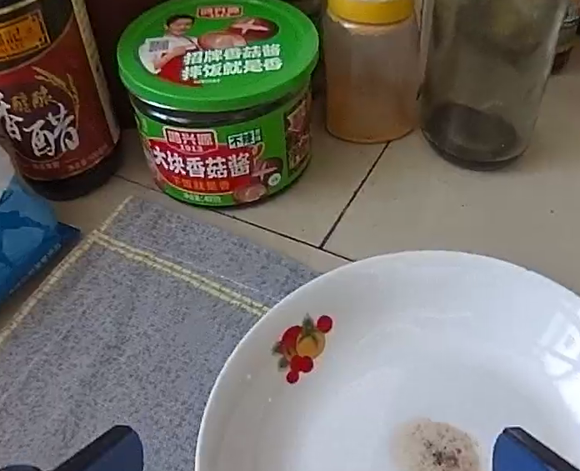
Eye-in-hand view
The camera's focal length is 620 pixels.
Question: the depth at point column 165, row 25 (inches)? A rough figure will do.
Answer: 12 in

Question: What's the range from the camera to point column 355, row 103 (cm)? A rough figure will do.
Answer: 35 cm

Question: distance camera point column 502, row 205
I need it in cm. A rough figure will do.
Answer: 32 cm

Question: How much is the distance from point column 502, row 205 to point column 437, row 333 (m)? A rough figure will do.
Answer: 0.10 m

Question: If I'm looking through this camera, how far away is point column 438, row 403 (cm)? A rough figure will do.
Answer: 24 cm

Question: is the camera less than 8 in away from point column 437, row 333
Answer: nope

